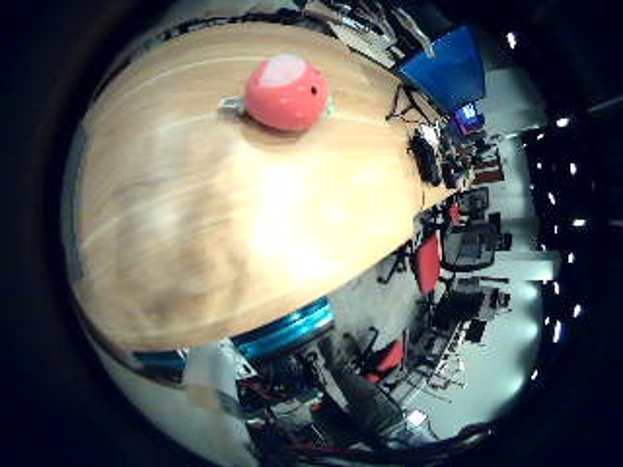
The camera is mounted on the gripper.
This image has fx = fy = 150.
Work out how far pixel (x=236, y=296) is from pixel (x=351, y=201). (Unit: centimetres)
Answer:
24.2 centimetres
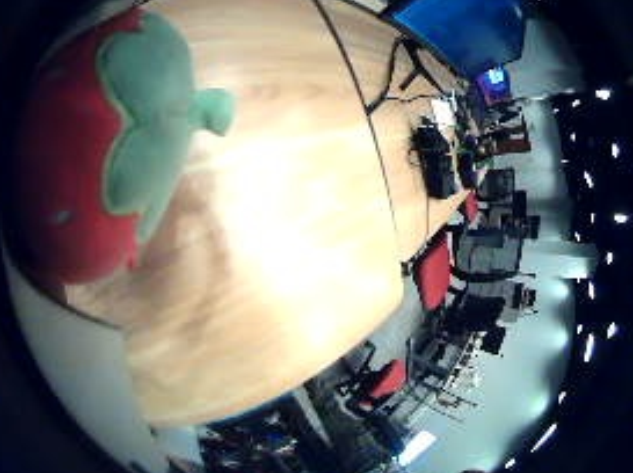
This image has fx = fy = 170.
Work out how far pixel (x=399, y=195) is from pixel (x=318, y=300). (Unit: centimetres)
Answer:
28.0 centimetres
